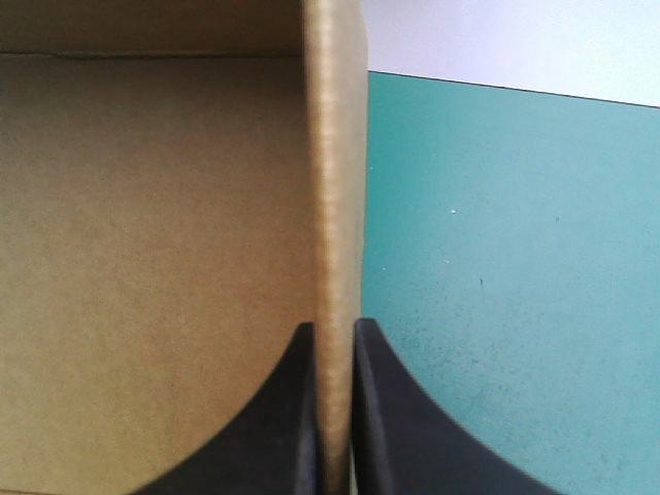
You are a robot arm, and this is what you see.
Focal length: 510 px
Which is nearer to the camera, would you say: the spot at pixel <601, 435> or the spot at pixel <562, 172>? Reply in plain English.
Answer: Comparing the spot at pixel <601, 435> with the spot at pixel <562, 172>, the nearer to the camera is the spot at pixel <601, 435>.
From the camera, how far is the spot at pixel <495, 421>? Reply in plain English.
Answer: Measured from the camera, the spot at pixel <495, 421> is 15.4 in away.
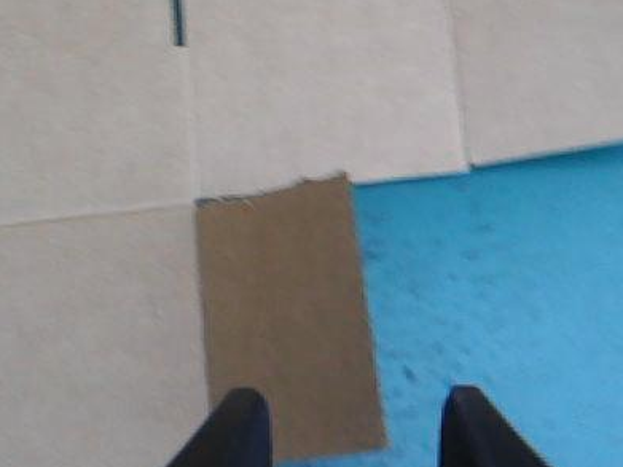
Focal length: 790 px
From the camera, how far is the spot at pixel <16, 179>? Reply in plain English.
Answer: Measured from the camera, the spot at pixel <16, 179> is 11.2 in away.
